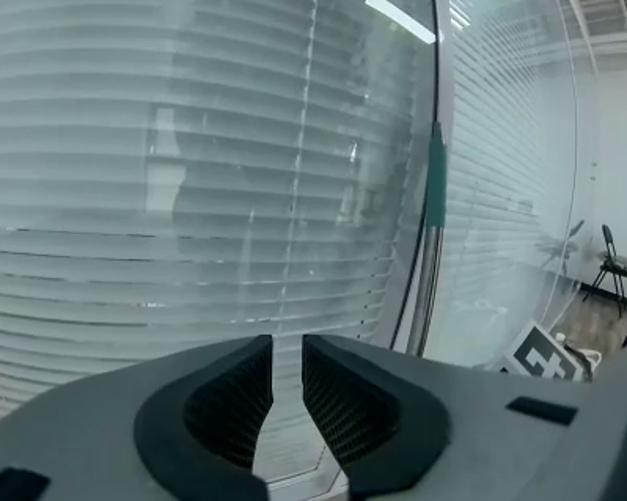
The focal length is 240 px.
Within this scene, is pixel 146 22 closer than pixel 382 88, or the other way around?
pixel 146 22

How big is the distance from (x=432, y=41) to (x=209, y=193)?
320 millimetres

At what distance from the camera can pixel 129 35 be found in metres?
0.103

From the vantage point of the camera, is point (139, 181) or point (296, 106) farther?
point (296, 106)

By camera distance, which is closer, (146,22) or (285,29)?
(146,22)

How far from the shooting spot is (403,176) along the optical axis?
25.2cm

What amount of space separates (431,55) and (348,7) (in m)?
0.123

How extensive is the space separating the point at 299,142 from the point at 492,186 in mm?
344

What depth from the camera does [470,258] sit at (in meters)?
0.367

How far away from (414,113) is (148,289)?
324mm

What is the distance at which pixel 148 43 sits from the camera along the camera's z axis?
4.43 inches

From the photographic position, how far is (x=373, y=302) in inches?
11.41

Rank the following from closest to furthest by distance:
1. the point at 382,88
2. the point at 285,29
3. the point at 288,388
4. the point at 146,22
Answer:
the point at 146,22 < the point at 285,29 < the point at 382,88 < the point at 288,388

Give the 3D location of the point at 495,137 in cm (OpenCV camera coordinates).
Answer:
(30.2, -17.2, 31.4)

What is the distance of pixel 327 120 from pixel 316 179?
56mm

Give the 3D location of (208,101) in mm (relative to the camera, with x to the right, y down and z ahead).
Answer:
(-80, -115, 149)

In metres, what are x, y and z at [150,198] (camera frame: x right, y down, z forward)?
(-0.126, -0.038, 0.154)

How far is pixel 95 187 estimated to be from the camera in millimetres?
132

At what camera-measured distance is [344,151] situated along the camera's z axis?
213 mm

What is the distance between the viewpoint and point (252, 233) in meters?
0.199

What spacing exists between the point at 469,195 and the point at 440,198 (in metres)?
0.111

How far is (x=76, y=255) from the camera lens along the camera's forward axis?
0.139 meters

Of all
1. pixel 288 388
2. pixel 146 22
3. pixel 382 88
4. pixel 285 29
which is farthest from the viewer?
pixel 288 388
